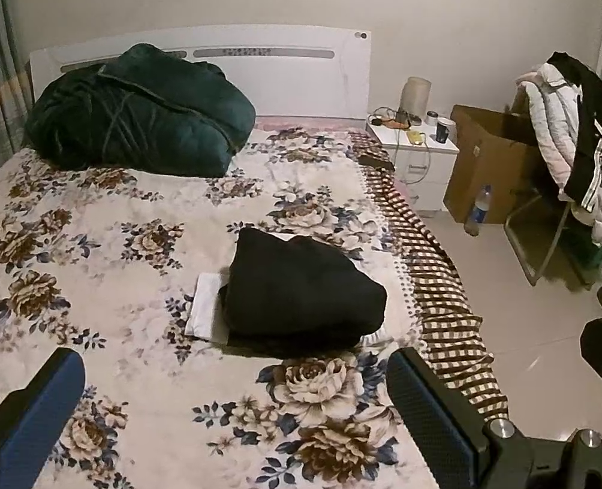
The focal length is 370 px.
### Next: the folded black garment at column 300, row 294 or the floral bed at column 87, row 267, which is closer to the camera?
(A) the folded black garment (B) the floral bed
A

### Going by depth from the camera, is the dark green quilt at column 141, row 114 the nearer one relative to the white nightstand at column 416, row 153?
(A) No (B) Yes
B

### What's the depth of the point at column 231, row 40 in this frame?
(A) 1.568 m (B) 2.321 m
A

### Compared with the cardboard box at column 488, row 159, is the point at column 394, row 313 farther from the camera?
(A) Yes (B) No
B

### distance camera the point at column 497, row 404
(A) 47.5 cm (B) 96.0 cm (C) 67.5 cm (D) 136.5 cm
C

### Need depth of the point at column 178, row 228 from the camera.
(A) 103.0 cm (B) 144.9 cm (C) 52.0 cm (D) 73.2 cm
A

